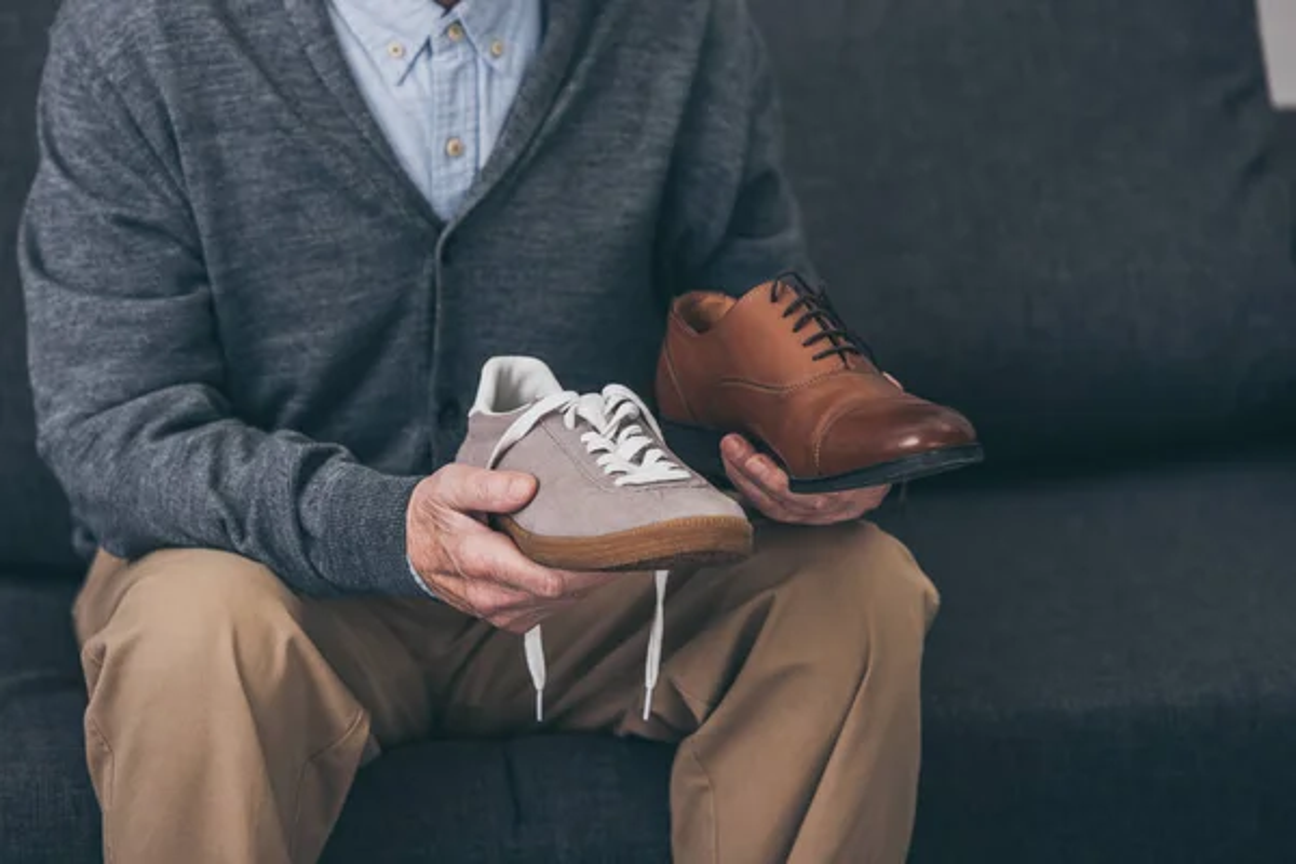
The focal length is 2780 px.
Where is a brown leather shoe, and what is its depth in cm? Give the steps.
Pixel: (795, 392)
Opposite edges: (666, 340), (977, 461)
Apparent size = √((977 − 666)² + (461 − 340)²) = 334 px
Real size ≈ 22.0 cm
Distance = focal length × real size / apparent size = 2780 × 22.0 / 334 = 183.1 cm
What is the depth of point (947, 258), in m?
2.337
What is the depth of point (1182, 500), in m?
2.320
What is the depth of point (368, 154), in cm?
193.2
